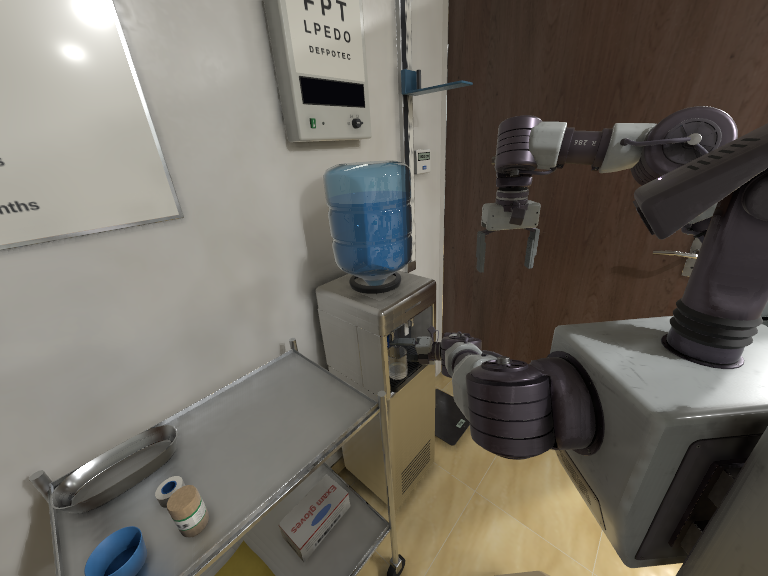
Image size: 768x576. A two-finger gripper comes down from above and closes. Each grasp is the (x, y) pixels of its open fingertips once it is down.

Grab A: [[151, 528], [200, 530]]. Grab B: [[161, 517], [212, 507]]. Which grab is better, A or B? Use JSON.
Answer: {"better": "B", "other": "slips"}

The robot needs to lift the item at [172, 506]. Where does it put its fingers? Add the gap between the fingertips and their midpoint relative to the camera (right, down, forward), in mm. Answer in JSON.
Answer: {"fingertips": [[166, 526], [207, 494]], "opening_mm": 67, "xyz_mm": [-343, 387, 539]}

